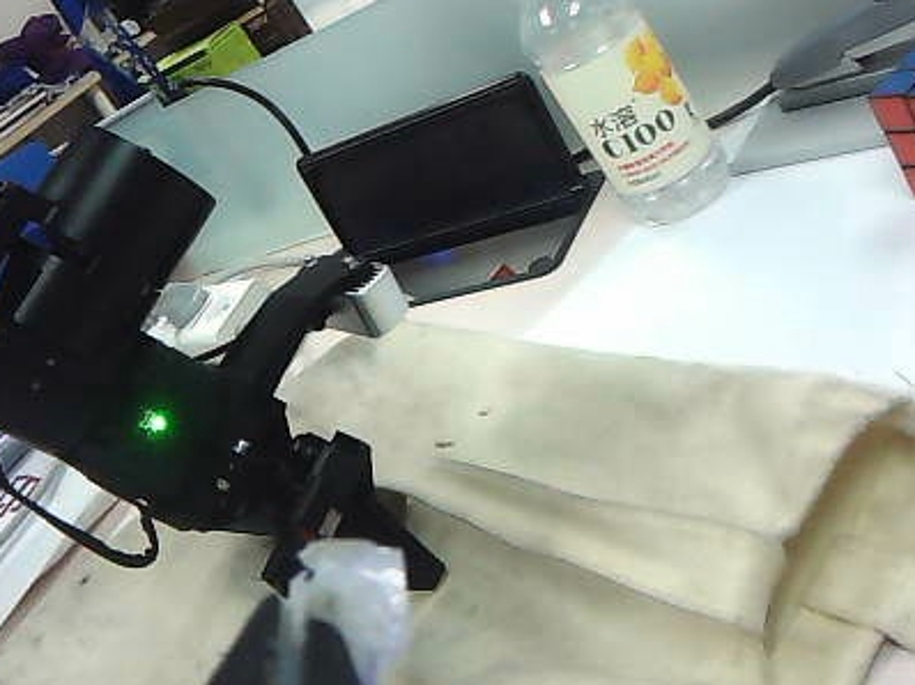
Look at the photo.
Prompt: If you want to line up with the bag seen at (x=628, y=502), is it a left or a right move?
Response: Right.

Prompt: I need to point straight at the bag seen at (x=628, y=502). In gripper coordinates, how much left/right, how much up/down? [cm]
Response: 9.3 cm to the right, then 21.7 cm down.

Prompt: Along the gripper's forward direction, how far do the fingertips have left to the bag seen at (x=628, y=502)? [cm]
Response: 21.1 cm.

